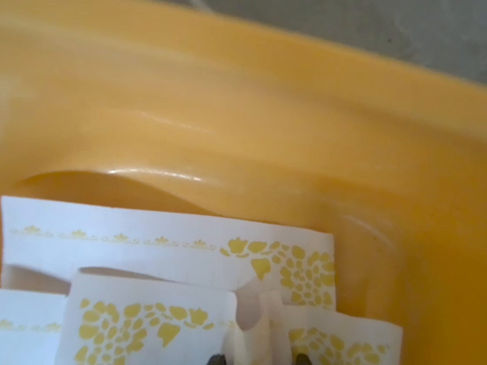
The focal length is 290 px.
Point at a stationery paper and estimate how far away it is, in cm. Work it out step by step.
Pixel: (201, 250)
Opposite edges: (3, 241), (334, 272)
Span in pixels = √((334 − 3)² + (272 − 241)²) = 332 px
Actual span ≈ 10.4 cm
Distance from the camera = focal length × actual span / span in pixels = 290 × 10.4 / 332 = 9.1 cm
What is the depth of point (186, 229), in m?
0.093
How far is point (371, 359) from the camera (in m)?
0.092
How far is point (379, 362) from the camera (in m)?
0.092
